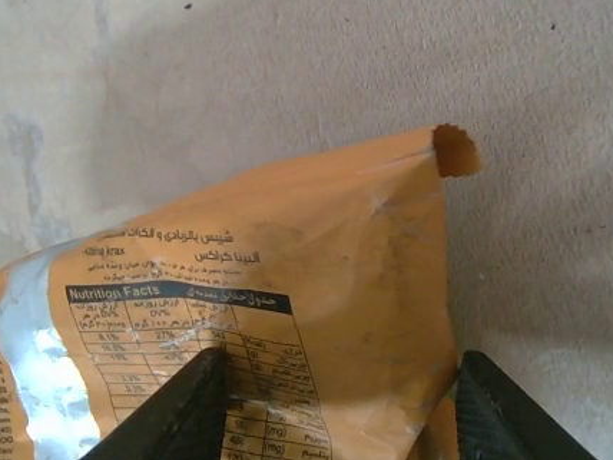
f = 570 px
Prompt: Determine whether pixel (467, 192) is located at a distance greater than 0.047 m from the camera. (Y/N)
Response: Y

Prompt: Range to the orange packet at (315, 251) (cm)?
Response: Roughly 8.4 cm.

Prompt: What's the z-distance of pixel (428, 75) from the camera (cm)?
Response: About 10.0 cm from the camera.

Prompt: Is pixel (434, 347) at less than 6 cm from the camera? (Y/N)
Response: N

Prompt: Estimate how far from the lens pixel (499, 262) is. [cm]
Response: Looks like 10.1 cm.

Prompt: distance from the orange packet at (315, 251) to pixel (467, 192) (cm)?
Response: Around 3.4 cm, point to point.

